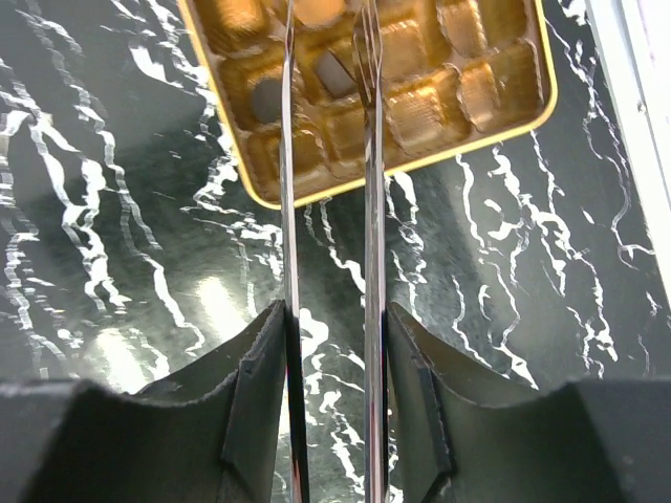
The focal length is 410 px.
- For the chocolate at column 333, row 73 to end up at the gold box at column 477, row 88, does it shift right or left?
1) right
2) left
- 1
- do the fingertips overshoot the chocolate at column 333, row 73 when the gripper goes 41 cm forward?
1) No
2) Yes
- 2
- If the gripper travels 11 cm the way it's pointing, do its fingertips pass the point level with the gold box at column 477, row 88?
1) Yes
2) No
- 2
